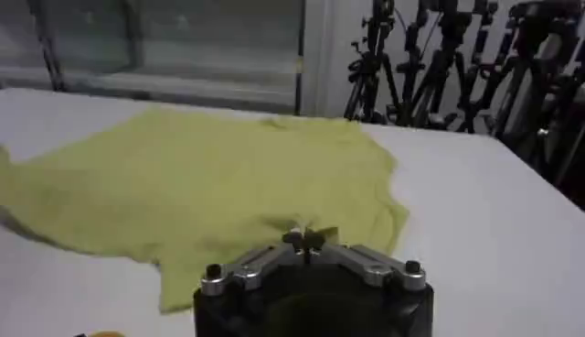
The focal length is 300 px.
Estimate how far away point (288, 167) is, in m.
0.45
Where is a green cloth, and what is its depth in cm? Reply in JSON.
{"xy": [184, 189], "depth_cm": 38.7}
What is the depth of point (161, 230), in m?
0.31
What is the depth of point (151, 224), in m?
0.32
